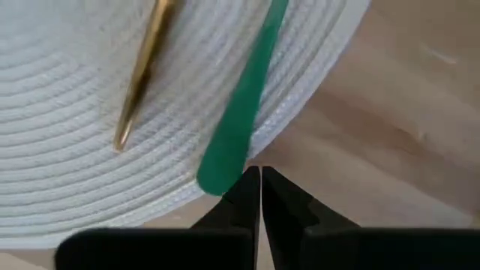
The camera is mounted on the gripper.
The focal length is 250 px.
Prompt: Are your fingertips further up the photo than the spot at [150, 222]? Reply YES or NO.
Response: YES

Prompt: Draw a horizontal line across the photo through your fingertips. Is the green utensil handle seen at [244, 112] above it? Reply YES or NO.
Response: YES

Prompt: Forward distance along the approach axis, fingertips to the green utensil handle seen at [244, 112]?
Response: 1.1 centimetres

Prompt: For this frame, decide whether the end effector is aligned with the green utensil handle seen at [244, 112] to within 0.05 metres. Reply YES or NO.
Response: YES

